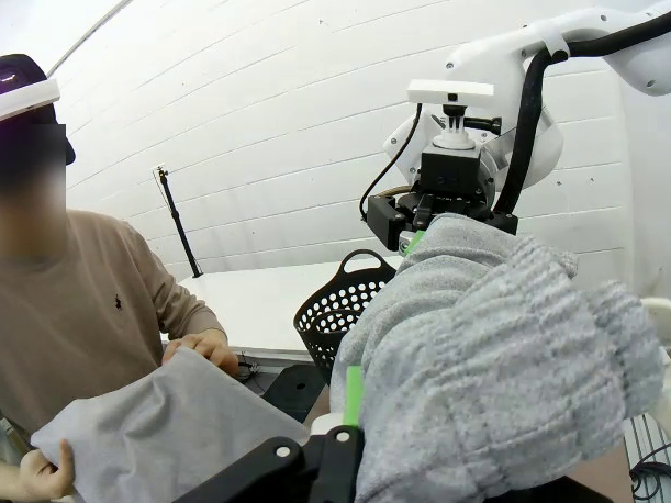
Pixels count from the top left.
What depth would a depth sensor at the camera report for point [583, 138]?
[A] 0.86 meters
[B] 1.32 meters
[B] 1.32 meters
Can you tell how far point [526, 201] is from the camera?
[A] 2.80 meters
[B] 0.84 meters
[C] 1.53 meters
[C] 1.53 meters
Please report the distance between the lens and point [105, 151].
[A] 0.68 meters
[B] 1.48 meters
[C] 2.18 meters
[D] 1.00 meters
[C] 2.18 meters
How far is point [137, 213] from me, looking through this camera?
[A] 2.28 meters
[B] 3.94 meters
[A] 2.28 meters
